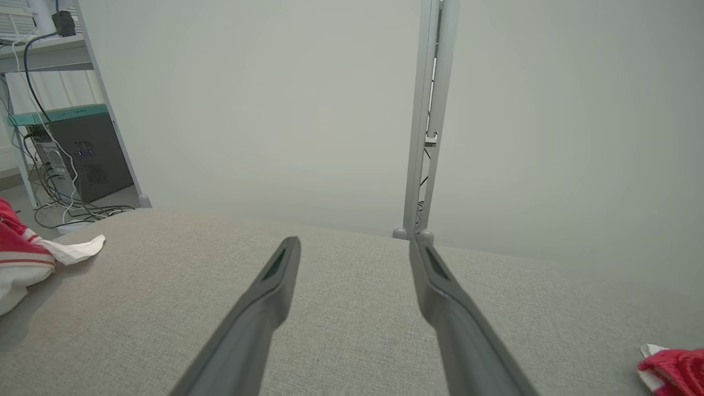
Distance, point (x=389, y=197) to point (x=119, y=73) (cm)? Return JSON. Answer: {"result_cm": 89.9}
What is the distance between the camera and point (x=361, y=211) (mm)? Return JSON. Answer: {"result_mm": 779}
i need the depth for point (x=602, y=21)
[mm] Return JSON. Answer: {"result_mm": 463}
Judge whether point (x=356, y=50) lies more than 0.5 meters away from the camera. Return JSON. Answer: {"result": true}
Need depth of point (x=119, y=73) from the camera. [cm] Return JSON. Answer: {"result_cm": 79.7}
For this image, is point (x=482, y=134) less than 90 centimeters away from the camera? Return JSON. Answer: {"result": true}
